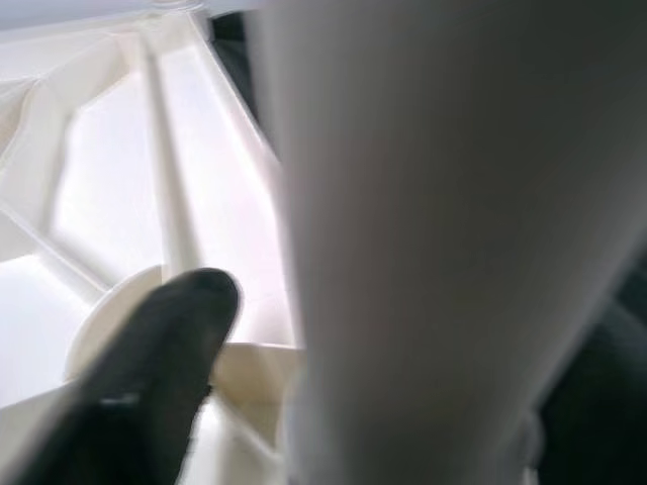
How far is the leg at (436, 253) from where the picture was taken? (in centimetres) Format: JSON
Answer: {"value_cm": 5}
Who's farther from the camera here, the surface at (71, 123) or the surface at (419, 195)? Format: JSON
Answer: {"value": "surface at (71, 123)"}
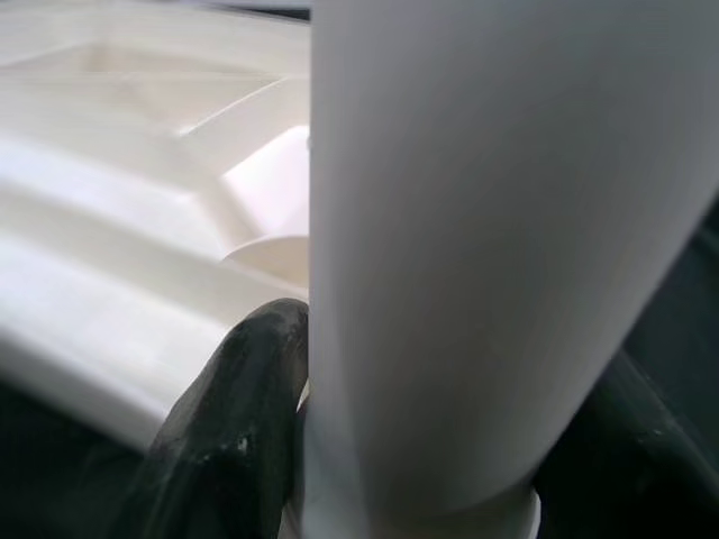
How far is the surface at (664, 129) from where the picture was taken? (in centimetres) Format: JSON
Answer: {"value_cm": 5}
